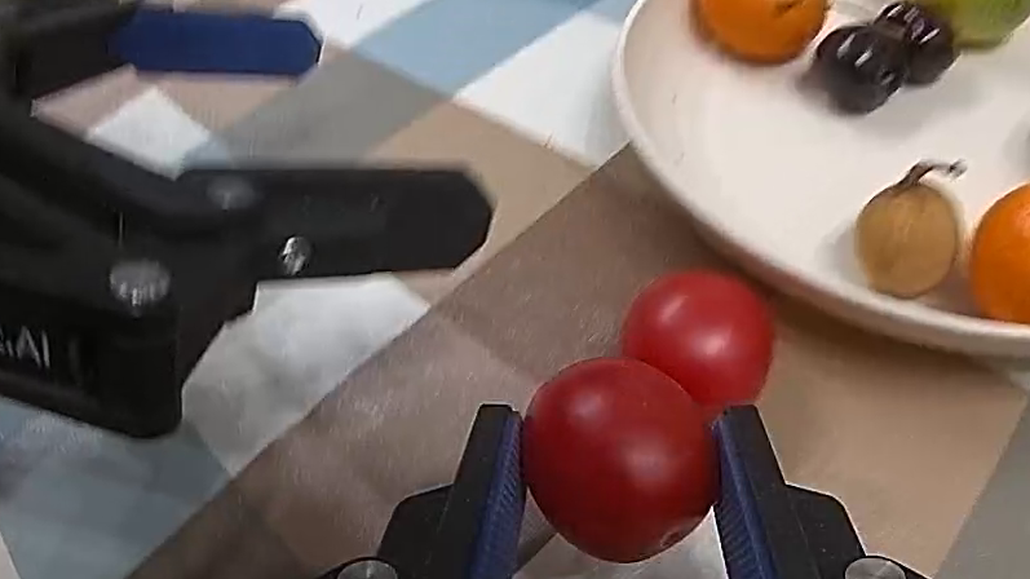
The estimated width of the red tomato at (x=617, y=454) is 1.1 in.
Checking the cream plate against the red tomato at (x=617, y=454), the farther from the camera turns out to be the cream plate.
